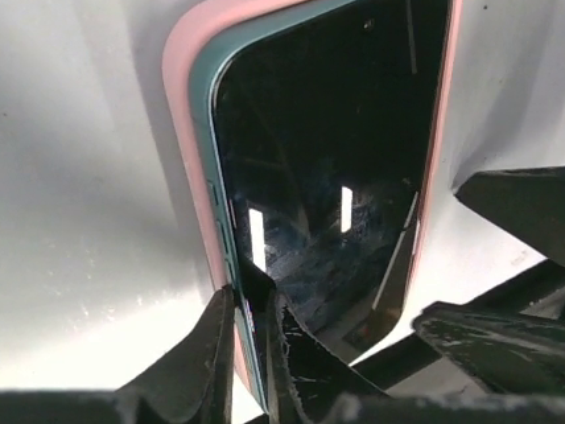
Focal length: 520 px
Measured in 3D, the distance from the point at column 156, row 266 to the point at column 240, row 16 is 7.2 cm.
The Euclidean distance from the point at column 95, row 271 to the point at column 226, row 262 measures 3.5 cm.
Given the point at column 466, row 255 and the point at column 226, row 262, the farther one from the lens is the point at column 466, row 255.
Along the depth axis, the point at column 95, row 271 lies beyond the point at column 240, row 16 by 2.8 cm.
The point at column 156, row 266 lies at roughly 14.3 cm from the camera.
The Euclidean distance from the point at column 56, row 337 to the point at column 466, row 255 measures 18.1 cm.
The point at column 309, row 212 sits 13.9 cm from the camera.
